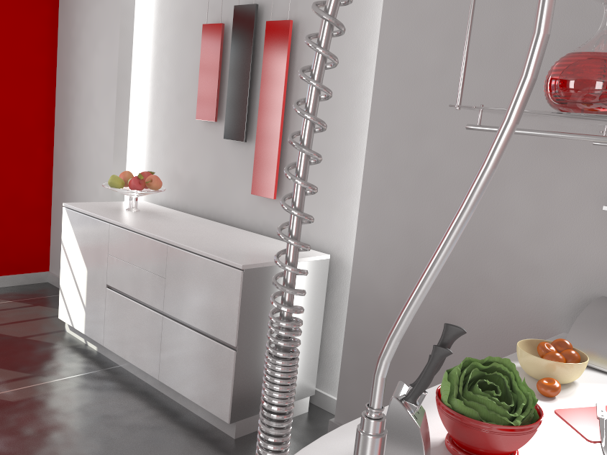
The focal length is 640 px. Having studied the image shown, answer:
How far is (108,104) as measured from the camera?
15.1 ft

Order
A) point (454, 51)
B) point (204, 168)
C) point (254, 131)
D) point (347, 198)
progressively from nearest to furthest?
point (454, 51)
point (347, 198)
point (254, 131)
point (204, 168)

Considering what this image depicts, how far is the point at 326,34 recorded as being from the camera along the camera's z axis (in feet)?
1.85

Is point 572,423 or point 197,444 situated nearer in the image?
point 572,423

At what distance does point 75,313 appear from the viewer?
13.5 ft

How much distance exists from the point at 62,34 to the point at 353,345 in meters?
3.58

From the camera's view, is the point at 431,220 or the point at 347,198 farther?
the point at 347,198

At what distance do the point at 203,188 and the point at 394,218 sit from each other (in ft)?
5.65

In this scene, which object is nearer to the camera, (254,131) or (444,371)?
(444,371)

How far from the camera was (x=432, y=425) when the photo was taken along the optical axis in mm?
1512

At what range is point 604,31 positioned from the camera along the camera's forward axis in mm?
1347

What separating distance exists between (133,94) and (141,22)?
0.52 meters

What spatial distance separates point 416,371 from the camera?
2861 millimetres

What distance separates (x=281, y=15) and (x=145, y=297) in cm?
177

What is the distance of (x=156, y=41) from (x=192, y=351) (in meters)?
2.38

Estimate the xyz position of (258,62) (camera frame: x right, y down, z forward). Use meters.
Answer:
(-0.27, -0.98, 3.80)

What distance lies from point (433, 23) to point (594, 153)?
89cm

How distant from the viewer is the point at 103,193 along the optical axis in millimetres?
4732

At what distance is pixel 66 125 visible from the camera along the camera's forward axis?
16.7 ft

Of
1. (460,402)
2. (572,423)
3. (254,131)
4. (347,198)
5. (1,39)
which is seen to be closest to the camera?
(460,402)

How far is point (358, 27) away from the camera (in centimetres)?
326

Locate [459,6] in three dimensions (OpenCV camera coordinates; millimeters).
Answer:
(644, -909, 2625)

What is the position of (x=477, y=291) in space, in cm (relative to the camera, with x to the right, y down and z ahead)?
(72, 26, 263)
